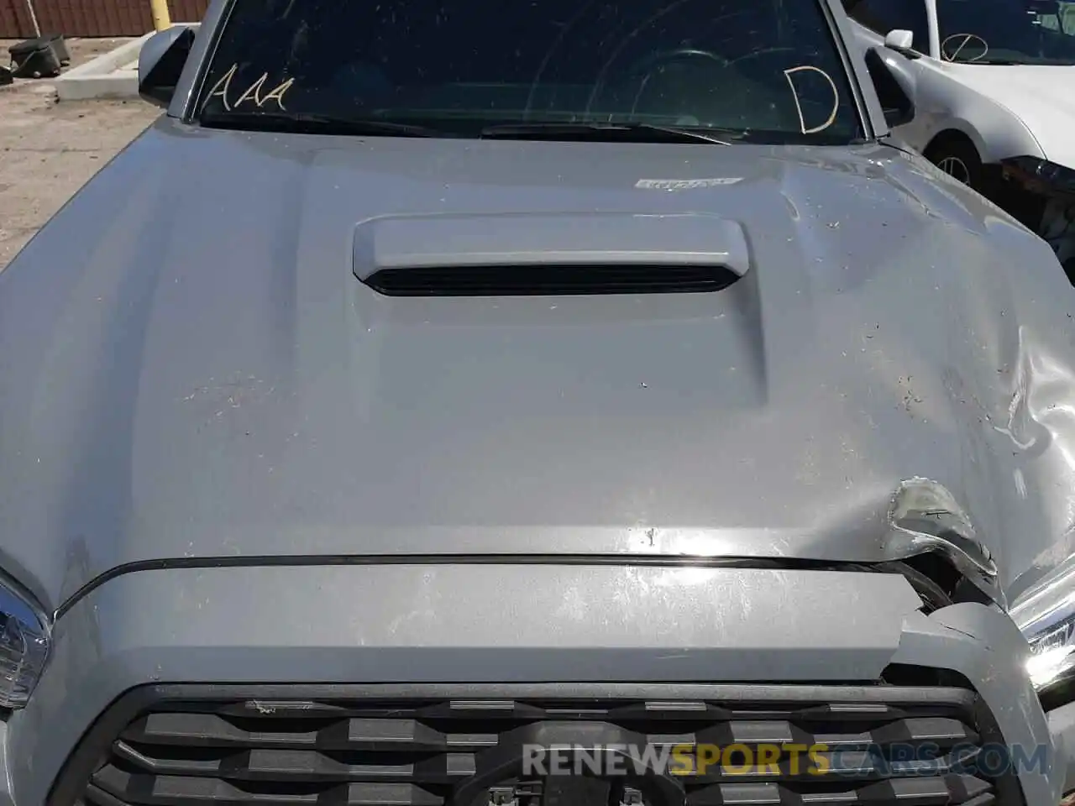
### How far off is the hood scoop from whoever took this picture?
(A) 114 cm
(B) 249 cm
B

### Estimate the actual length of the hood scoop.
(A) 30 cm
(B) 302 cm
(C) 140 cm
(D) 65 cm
D

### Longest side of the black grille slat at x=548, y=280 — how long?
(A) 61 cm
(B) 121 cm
A

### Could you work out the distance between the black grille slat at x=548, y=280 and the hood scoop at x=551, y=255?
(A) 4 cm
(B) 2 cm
A

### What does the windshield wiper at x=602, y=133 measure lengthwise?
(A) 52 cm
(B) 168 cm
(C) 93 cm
A

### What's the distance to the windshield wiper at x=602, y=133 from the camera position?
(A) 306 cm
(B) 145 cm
A

